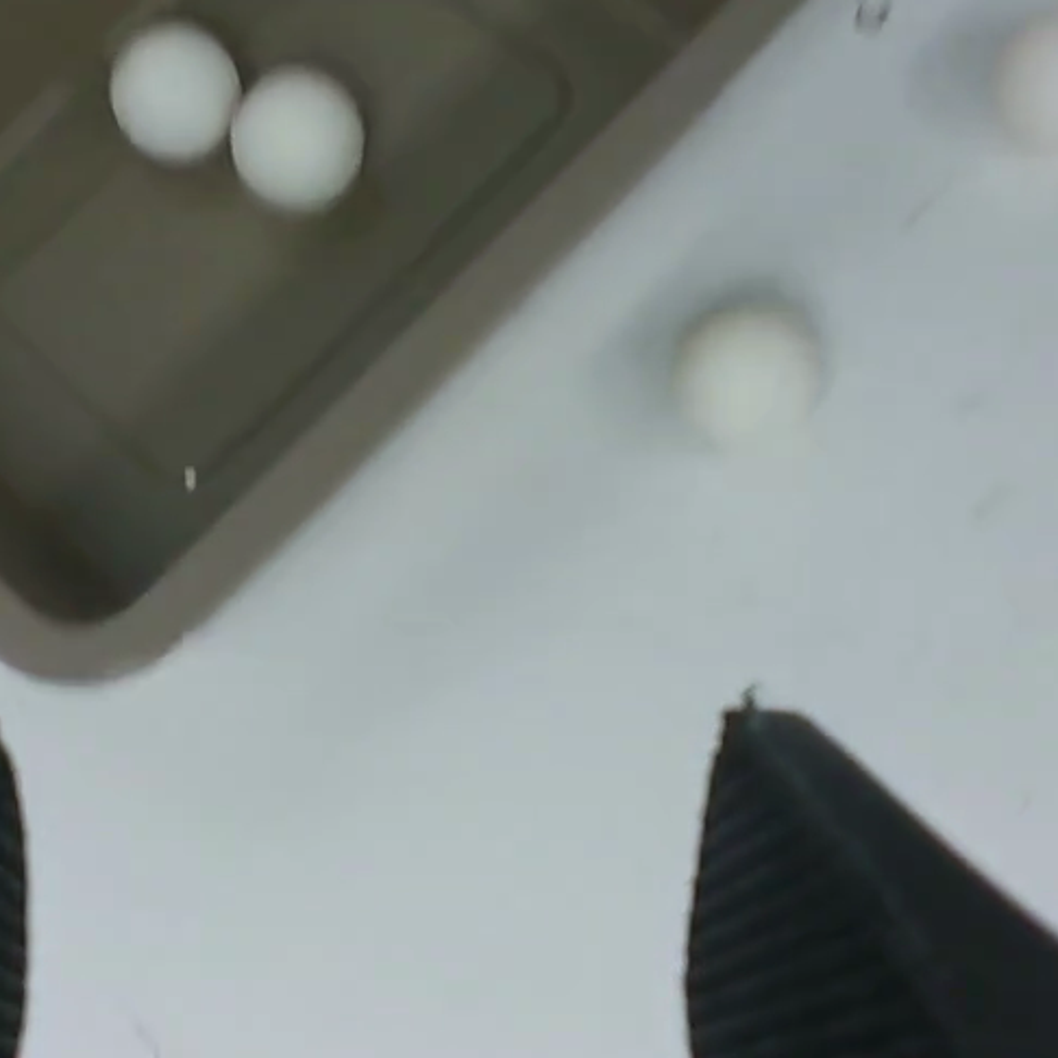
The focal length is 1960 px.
Operator: Sweeping a vertical line from the image's left edge toward its right, would it reach the table tennis ball located at (299, 125) before the plain off-white ball located at (745, 364)?
Robot: Yes.
Operator: When shrinking the frame from the left edge only, which survives the crop longest, the plain off-white ball located at (745, 364) or the table tennis ball located at (299, 125)?
Robot: The plain off-white ball.
